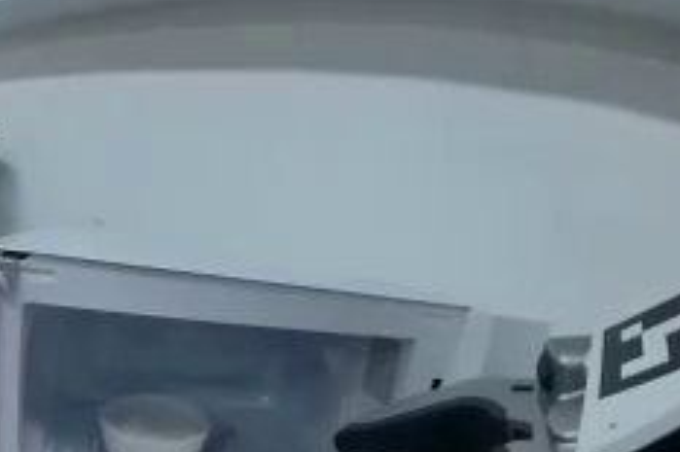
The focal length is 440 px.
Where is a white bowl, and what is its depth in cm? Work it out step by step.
Position in the image: (153, 433)
Edge pixels: (103, 435), (208, 435)
Span in the image = 208 − 103 = 105 px
Physical span ≈ 9.3 cm
Depth = focal length × physical span / span in the image = 440 × 9.3 / 105 = 39.0 cm
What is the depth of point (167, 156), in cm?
87.4
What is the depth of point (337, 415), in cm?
44.2
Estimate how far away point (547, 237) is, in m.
0.62
